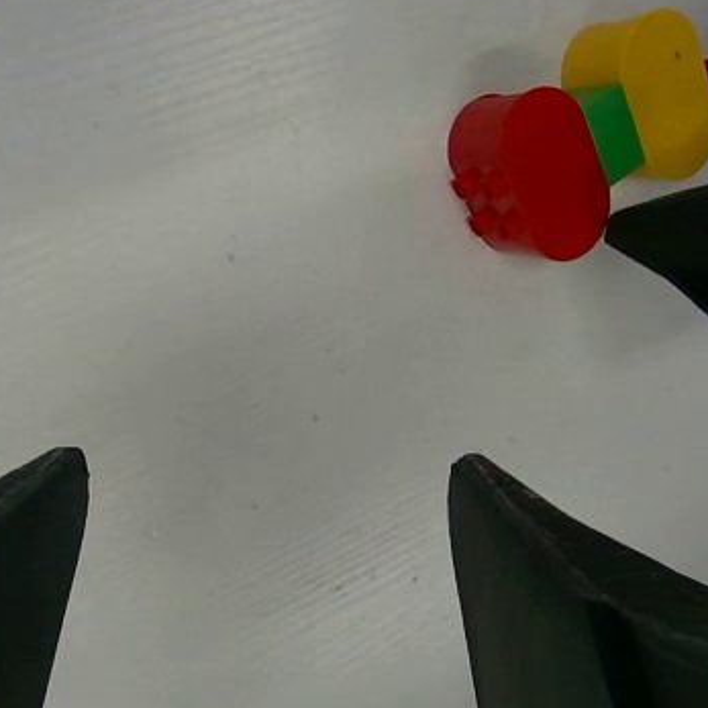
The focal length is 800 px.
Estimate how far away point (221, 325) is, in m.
0.274
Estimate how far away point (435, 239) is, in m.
0.300
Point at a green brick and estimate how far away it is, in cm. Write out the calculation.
Pixel: (607, 109)
Endpoints: (595, 88), (631, 173)
Size in pixels = sqrt((631 - 595)^2 + (173 - 88)^2) = 92 px
Real size ≈ 3.3 cm
Distance from the camera = focal length * real size / size in pixels = 800 * 3.3 / 92 = 28.7 cm
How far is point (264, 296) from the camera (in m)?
0.278
